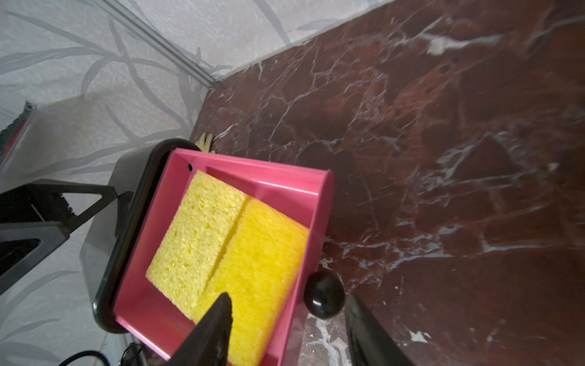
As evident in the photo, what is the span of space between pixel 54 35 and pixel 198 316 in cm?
74.6

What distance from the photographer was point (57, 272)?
553 mm

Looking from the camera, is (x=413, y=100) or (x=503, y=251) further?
(x=413, y=100)

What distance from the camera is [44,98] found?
0.505 meters

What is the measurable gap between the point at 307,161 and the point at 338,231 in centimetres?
11.5

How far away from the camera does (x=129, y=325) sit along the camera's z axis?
0.626 ft

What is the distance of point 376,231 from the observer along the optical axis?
22.7cm

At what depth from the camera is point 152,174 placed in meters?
0.217

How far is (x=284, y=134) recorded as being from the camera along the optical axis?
0.378 m

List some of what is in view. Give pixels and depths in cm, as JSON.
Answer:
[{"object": "single black knob", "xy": [323, 294], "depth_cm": 14.0}]

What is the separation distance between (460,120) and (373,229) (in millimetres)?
134

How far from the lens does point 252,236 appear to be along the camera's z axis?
0.589 ft

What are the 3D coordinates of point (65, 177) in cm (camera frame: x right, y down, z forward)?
(-58.9, -1.9, 54.9)

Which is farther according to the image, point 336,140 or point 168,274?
point 336,140

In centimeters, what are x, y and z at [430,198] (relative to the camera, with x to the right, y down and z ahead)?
(14.4, 1.3, 20.4)

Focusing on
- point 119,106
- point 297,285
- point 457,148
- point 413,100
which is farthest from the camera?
point 119,106

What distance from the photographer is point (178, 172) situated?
0.235 meters

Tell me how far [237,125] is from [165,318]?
0.397 m
